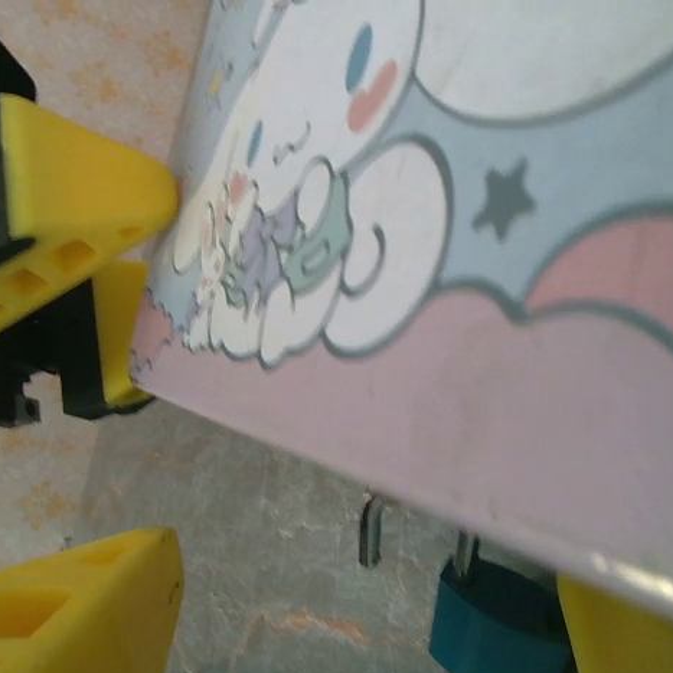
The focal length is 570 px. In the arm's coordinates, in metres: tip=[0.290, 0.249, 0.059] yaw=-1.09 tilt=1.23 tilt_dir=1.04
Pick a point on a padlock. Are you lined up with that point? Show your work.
Padlock: pixel (495, 636)
Spot straight below the gripper: (527, 564)
Error right in the picture ≈ 0.000 m
Error up in the picture ≈ -0.013 m
Picture right, in the arm's axes = (cos(yaw), sin(yaw)) = (cos(-1.09), sin(-1.09)) = (0.462, -0.887)
Picture up, in the arm's axes = (-sin(yaw), cos(yaw)) = (0.887, 0.462)
Move = error right × picture right + error up × picture up = 0.000 × (0.462, -0.887) + (-0.013) × (0.887, 0.462) = (-0.012, -0.006) m
New position = tip + move = (0.290, 0.249) + (-0.012, -0.006) = (0.278, 0.243) m
Length of the move = √((-0.012)² + (-0.006)²) = 0.013 m
Lined up (within 0.02 m)? 0.013 < 0.02, so yes
